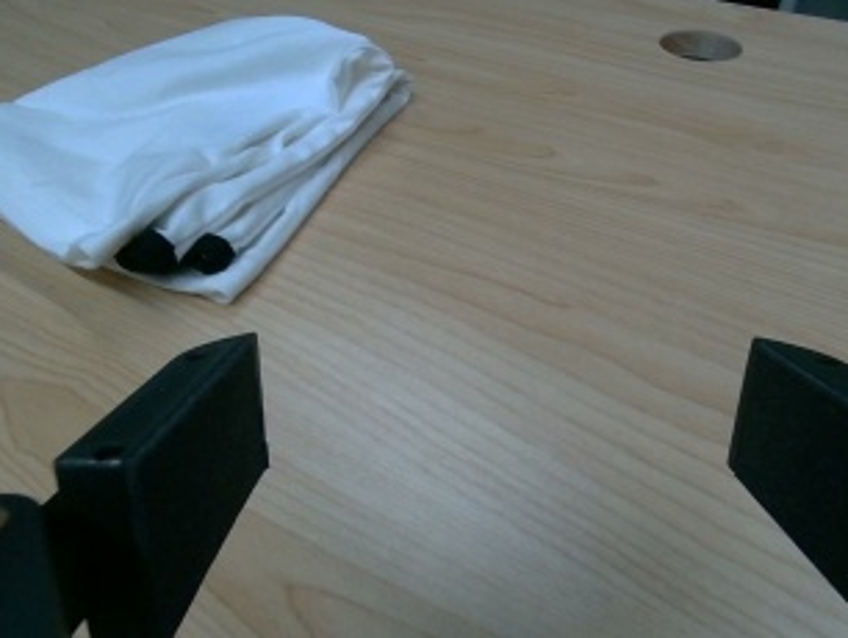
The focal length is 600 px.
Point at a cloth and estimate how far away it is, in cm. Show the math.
Pixel: (173, 137)
Edge pixels: (18, 230), (404, 102)
Size in pixels = √((404 - 18)² + (230 - 102)²) = 407 px
True size ≈ 18.9 cm
Depth = focal length · true size / size in pixels = 600 · 18.9 / 407 = 27.9 cm
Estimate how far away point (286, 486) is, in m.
0.171
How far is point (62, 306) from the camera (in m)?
0.223
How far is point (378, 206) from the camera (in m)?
0.263
